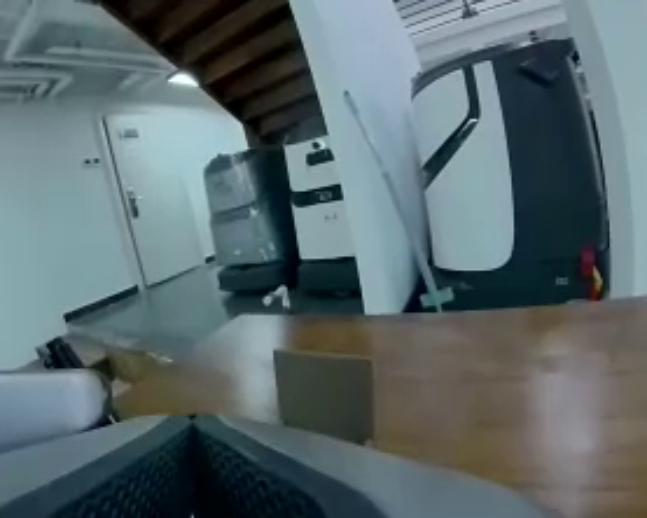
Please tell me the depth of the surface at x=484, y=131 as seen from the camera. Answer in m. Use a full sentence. The z-distance from the camera to the surface at x=484, y=131 is 1.25 m.
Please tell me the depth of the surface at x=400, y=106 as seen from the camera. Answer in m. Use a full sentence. The z-distance from the camera to the surface at x=400, y=106 is 1.86 m.
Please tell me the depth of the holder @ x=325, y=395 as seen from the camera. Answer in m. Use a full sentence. The z-distance from the camera to the holder @ x=325, y=395 is 0.25 m.
